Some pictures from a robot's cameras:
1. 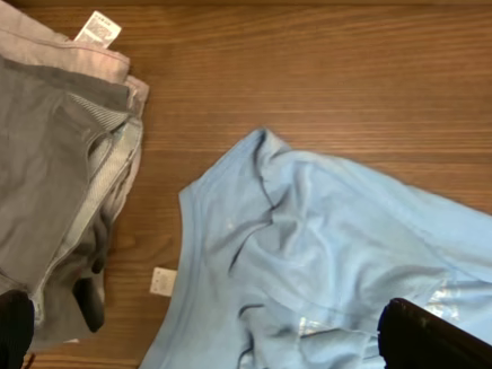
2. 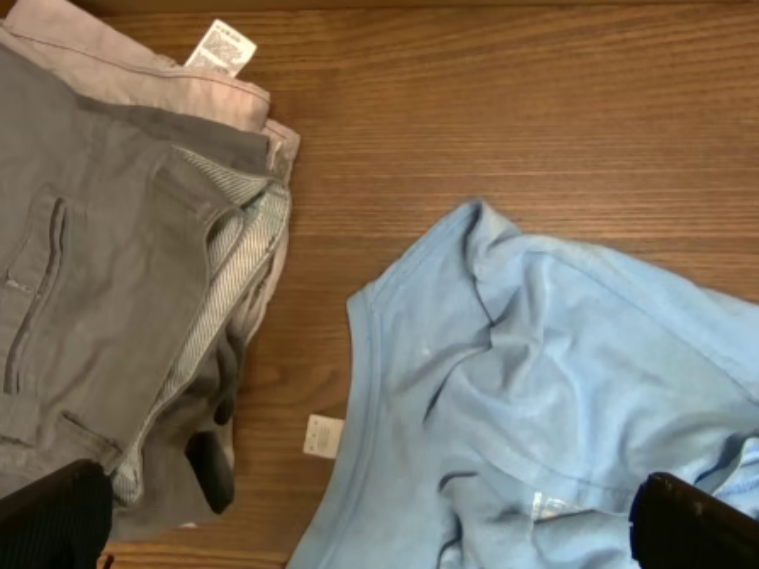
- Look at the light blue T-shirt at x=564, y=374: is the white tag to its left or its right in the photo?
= left
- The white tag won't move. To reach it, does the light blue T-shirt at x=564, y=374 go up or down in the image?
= up
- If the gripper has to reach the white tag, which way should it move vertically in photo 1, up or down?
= up
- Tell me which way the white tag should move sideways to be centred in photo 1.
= right
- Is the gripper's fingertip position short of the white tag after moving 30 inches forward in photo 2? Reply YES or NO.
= NO
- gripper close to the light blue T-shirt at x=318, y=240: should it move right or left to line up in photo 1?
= right
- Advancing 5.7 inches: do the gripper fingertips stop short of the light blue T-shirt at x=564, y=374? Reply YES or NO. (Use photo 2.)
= YES
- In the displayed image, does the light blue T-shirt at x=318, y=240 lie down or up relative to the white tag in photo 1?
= down
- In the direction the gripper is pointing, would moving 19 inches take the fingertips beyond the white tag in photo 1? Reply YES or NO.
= YES
